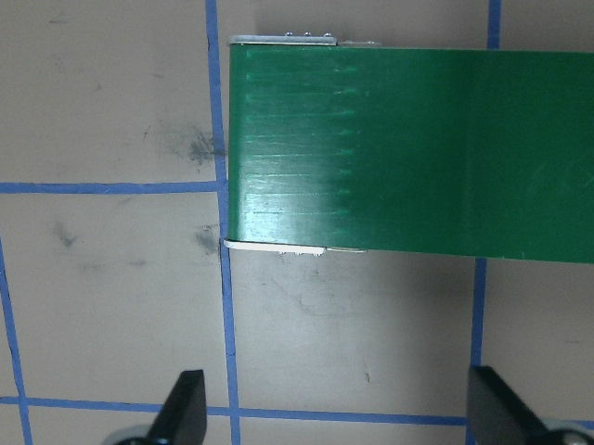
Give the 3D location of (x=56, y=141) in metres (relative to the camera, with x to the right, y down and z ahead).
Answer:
(-0.240, -0.079, 0.420)

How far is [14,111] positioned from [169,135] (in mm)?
159

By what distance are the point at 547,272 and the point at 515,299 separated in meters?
0.038

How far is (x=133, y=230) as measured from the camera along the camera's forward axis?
42.8cm

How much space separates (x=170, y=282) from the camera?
43.3 cm

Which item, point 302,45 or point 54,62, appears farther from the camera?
point 54,62

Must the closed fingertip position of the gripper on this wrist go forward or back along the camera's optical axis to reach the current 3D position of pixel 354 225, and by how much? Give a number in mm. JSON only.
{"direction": "forward", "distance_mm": 175}

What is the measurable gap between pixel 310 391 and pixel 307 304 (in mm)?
94

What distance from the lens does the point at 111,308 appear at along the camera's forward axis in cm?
44.5

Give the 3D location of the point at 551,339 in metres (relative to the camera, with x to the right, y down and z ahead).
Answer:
(0.237, 0.112, 0.404)

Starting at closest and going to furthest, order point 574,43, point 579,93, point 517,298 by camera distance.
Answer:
point 579,93 → point 574,43 → point 517,298

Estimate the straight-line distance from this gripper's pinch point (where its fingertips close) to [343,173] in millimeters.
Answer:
197

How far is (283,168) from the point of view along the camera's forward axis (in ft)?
1.097

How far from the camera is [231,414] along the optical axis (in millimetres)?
452

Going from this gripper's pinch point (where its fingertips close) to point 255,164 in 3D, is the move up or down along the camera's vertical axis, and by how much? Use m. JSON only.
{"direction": "up", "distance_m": 0.103}

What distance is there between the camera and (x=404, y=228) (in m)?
0.333

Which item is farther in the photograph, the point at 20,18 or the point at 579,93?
the point at 20,18

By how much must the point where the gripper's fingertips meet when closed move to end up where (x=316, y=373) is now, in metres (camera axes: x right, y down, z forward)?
(0.003, 0.095, 0.274)

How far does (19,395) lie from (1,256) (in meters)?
0.160

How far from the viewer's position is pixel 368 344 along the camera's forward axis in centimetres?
42.3

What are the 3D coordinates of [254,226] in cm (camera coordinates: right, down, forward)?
(-3.7, 0.4, 34.3)

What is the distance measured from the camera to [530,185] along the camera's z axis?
322mm

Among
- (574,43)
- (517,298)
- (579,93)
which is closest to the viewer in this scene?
(579,93)

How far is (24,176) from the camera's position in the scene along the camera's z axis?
0.429 m

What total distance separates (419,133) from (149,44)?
10.18 inches

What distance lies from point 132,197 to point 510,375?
40.6 centimetres

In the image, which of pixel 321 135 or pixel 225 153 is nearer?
pixel 321 135
